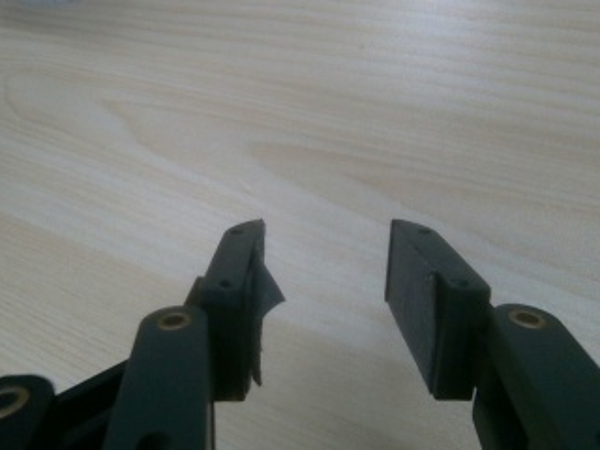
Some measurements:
**Question:** camera to point (525, 141) distance pls
**Answer:** About 155 millimetres from the camera.

**Question:** Which one is farther, camera-wise: point (539, 263) or point (450, 109)?
**Answer:** That would be point (450, 109).

**Question:** the depth at point (548, 128)?
**Answer:** 156 millimetres from the camera.

**Question:** what is distance of point (284, 396) to the camera
**Answer:** About 131 millimetres.

**Question:** Find the depth of point (407, 192).
**Answer:** I'd say 154 millimetres.

**Question:** please estimate depth for point (269, 374)
**Answer:** Close to 135 millimetres.

**Question:** Next, the distance between point (539, 263) and point (284, 396).
**Answer:** Best guess: 94 millimetres.

**Question:** Please compute the straight-line distance between point (548, 128) and point (269, 374).
**Answer:** ~137 millimetres

